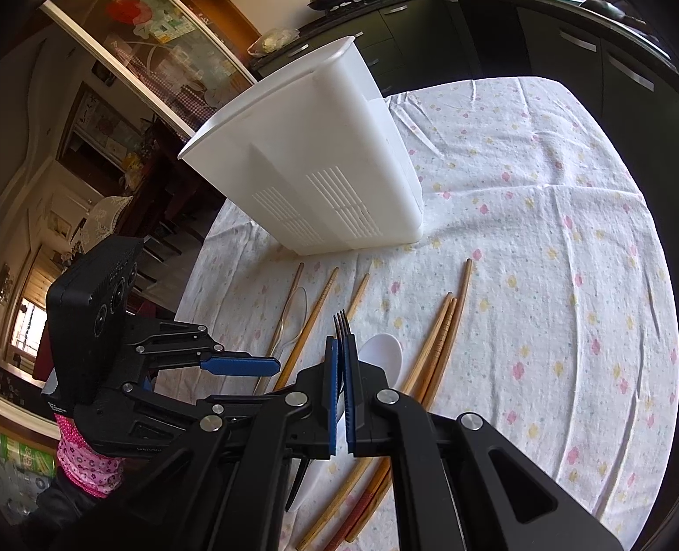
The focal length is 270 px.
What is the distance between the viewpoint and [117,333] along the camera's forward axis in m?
0.124

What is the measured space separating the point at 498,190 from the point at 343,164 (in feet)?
0.467

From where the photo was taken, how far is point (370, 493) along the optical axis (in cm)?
13.6

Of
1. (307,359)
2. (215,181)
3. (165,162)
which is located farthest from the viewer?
(165,162)

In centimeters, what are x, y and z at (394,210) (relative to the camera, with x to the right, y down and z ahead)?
(3.8, -4.5, 18.2)

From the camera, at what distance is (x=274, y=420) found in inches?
2.65

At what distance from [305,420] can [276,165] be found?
0.147 meters

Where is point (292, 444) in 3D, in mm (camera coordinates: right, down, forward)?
(-13, 47, 64)

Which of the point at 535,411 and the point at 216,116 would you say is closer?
the point at 535,411

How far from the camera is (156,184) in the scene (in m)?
1.622

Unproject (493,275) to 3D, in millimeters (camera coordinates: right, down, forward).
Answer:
(111, -1, 172)

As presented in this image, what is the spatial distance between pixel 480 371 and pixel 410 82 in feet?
6.192

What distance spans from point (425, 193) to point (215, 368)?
0.765ft

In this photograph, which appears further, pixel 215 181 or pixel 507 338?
pixel 215 181

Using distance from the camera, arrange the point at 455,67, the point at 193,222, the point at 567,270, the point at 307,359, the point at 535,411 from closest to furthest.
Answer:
1. the point at 535,411
2. the point at 567,270
3. the point at 307,359
4. the point at 455,67
5. the point at 193,222

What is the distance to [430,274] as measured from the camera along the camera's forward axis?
199 millimetres

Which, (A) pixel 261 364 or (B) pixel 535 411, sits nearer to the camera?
(B) pixel 535 411

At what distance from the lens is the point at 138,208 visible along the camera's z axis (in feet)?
4.784

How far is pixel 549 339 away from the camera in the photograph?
0.131 meters

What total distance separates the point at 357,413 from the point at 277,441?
0.025 meters

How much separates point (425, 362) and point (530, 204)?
5.97 inches

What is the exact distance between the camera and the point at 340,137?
13.2 cm

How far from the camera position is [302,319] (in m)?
0.239
